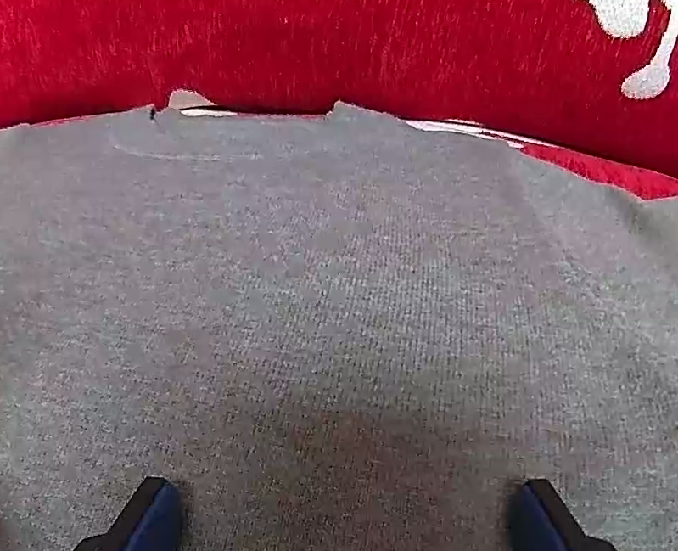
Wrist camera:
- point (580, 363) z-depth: 14 centimeters
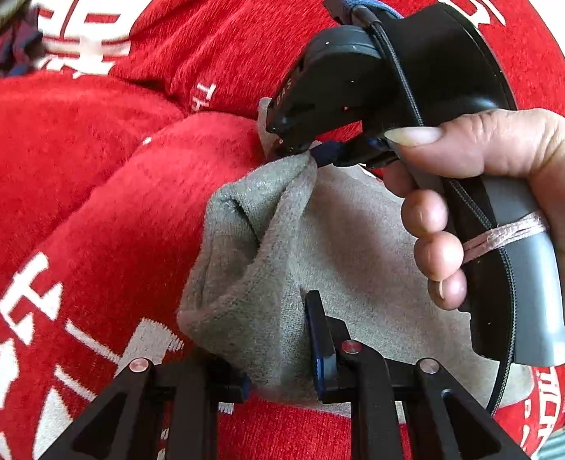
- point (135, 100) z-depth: 27 centimeters
